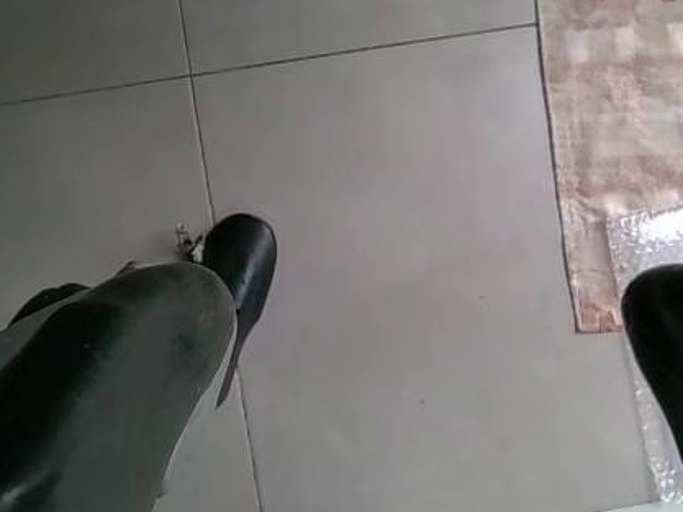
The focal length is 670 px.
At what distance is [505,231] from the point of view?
25.72 inches

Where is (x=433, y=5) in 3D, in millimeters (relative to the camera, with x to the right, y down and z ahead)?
(91, -247, 639)

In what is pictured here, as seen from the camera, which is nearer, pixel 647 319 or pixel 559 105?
pixel 647 319

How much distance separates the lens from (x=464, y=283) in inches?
25.90

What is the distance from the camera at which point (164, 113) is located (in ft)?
2.14

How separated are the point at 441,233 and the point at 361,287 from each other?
96 millimetres

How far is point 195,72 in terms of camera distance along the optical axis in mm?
649

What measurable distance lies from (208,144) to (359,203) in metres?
0.16

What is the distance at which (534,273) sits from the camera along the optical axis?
65.5 centimetres

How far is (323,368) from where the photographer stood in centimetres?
66.7

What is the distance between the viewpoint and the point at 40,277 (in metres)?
0.67

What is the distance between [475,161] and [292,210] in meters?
0.19

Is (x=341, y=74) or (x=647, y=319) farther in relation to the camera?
(x=341, y=74)

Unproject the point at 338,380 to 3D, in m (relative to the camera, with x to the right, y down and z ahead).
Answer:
(-0.002, 0.124, 0.667)

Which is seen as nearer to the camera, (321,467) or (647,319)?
(647,319)

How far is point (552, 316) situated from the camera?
0.66 m

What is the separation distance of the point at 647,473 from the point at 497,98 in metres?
0.41

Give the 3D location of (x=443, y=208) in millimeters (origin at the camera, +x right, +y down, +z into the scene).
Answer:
(102, -47, 653)

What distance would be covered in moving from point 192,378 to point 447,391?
0.59 m

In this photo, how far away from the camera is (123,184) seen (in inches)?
25.92
